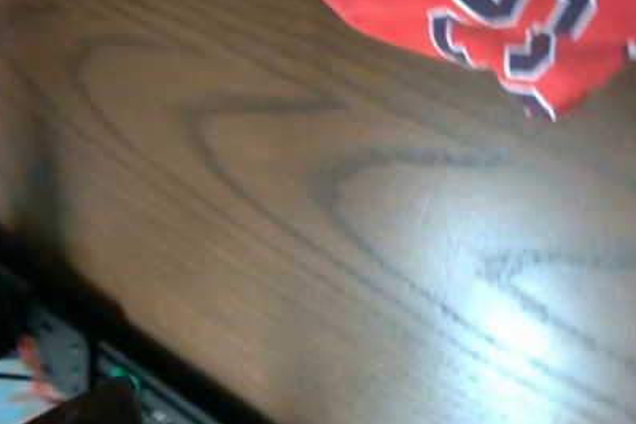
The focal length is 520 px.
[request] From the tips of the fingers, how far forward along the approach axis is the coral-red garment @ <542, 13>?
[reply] 4 in
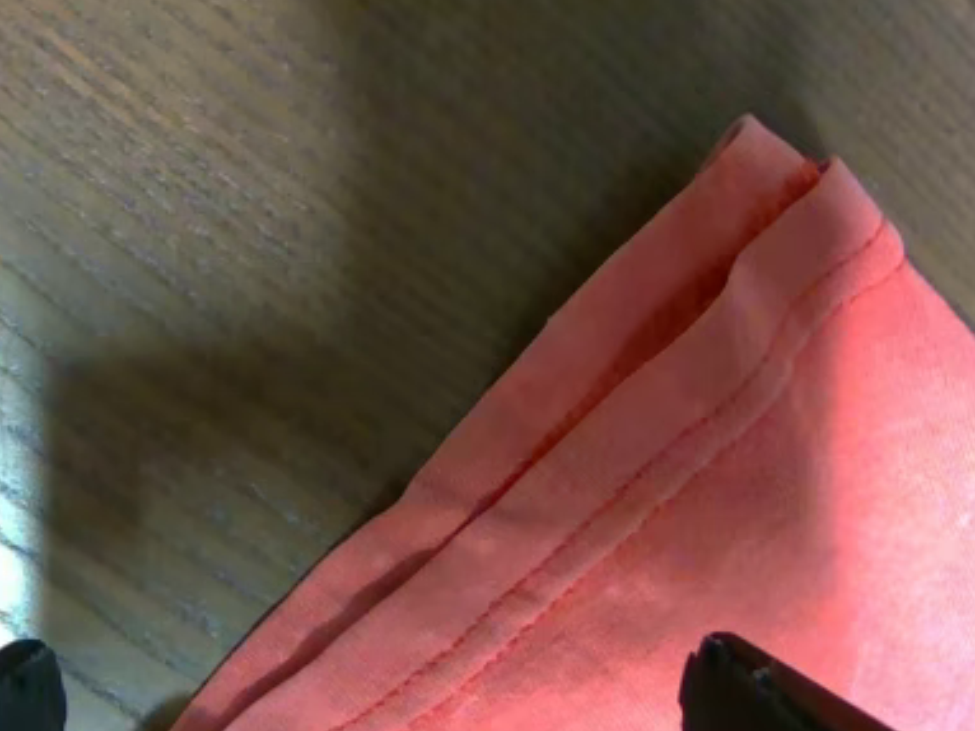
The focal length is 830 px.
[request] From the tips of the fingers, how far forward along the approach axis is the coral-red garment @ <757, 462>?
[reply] 2 in
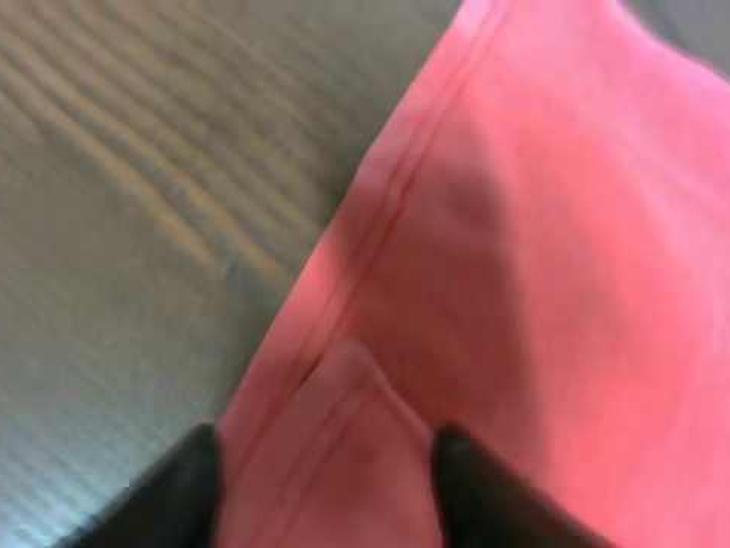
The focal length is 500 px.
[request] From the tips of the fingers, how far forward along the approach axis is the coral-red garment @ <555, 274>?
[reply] 4 in
